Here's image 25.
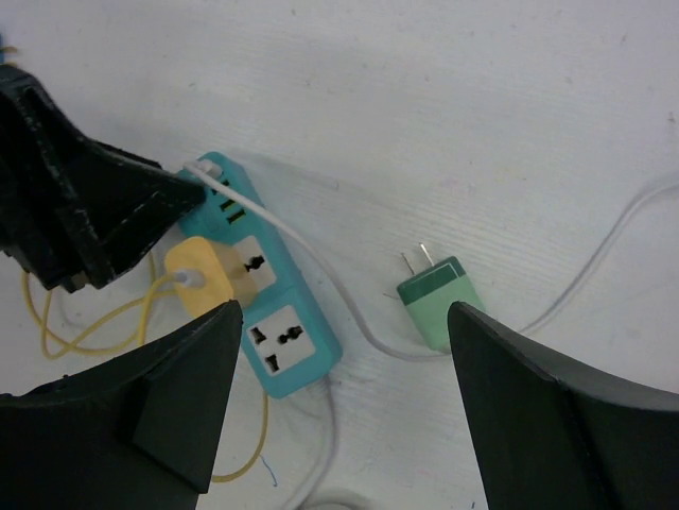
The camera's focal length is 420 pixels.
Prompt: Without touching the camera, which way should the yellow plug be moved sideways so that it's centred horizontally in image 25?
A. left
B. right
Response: B

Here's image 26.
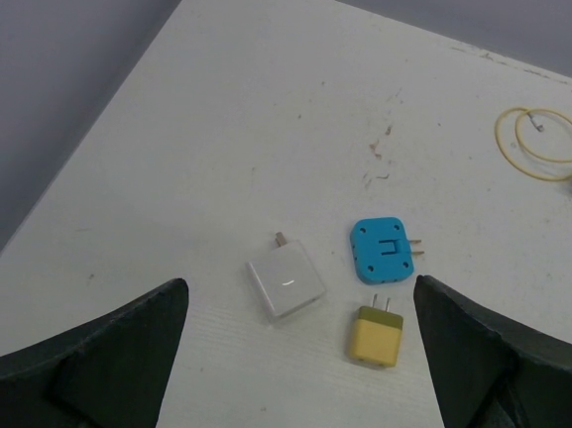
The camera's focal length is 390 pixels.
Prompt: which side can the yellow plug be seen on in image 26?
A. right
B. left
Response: A

